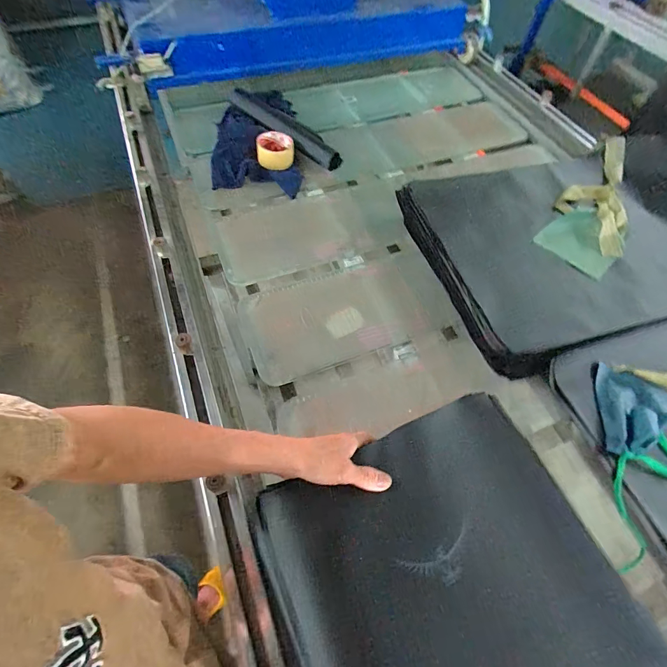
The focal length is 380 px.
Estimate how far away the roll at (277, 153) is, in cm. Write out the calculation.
Opposite edges: (275, 131), (275, 171)
Real size: about 9.5 cm
Size in the image = 171 - 131 = 40 px
Distance = focal length * real size / size in the image = 380 * 9.5 / 40 = 90.2 cm
